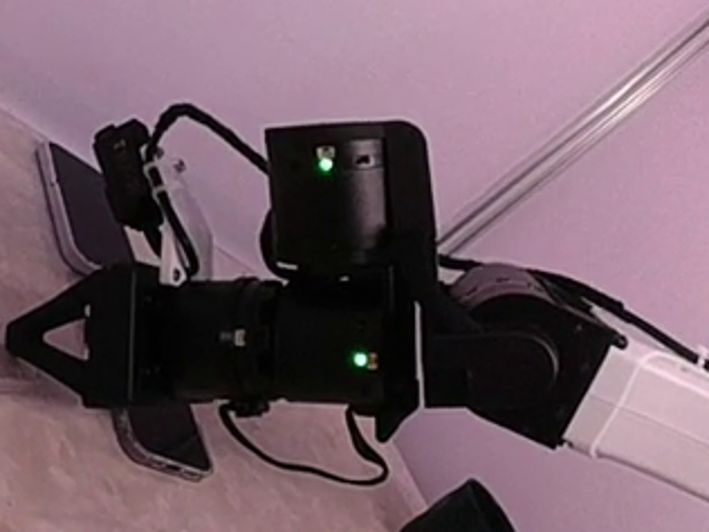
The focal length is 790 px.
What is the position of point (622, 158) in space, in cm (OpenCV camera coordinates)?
(34.8, -14.2, 98.6)

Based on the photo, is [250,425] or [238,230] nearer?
[250,425]

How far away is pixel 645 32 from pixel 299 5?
1.597ft

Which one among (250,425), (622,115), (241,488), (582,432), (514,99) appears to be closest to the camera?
(582,432)

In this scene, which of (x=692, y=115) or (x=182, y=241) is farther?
(x=692, y=115)

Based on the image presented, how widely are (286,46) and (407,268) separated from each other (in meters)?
0.466

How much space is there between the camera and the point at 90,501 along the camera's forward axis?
36.9 centimetres

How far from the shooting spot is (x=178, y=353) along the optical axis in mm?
349

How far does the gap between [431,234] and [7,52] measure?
45.6 cm

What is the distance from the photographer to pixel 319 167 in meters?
0.318

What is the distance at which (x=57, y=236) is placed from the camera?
53.4cm

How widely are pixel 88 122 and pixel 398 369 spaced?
0.472 metres

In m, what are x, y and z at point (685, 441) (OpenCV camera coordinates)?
(0.150, 0.073, 0.330)

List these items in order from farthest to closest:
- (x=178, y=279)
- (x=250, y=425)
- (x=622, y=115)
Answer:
(x=622, y=115) → (x=250, y=425) → (x=178, y=279)

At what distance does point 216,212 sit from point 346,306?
52.6 cm

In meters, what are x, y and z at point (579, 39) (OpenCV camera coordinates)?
(0.275, -0.272, 0.908)

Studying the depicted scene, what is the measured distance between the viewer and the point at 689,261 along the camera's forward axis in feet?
2.907

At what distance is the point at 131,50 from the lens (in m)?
0.666

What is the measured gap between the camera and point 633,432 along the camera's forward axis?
0.329 meters

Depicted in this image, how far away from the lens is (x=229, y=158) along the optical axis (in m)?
0.800

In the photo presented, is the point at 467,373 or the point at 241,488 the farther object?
the point at 241,488

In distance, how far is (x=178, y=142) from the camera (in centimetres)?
75.5

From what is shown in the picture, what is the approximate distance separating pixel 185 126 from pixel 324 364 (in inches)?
18.37
